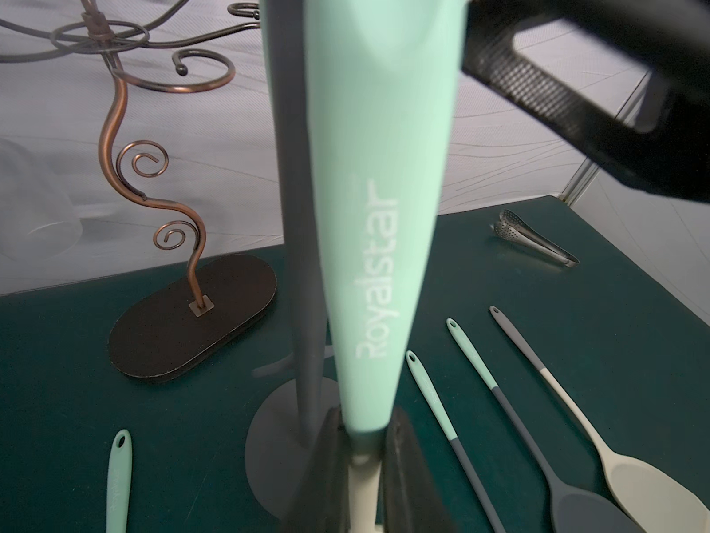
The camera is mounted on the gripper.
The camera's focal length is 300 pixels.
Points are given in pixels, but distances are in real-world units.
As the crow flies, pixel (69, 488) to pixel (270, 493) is 7.5 inches.
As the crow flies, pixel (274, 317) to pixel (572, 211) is 29.3 inches.
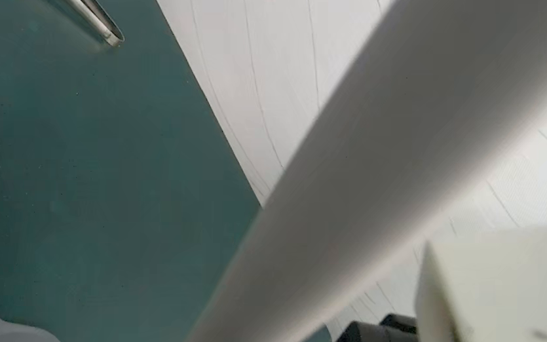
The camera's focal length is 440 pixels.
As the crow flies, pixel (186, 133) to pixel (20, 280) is 13.7 inches.
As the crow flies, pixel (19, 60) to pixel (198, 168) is 11.0 inches.
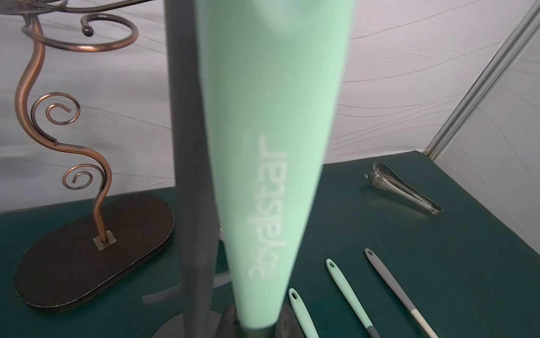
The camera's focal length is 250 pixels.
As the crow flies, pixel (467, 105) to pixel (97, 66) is 33.4 inches.
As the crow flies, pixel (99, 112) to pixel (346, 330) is 18.3 inches.
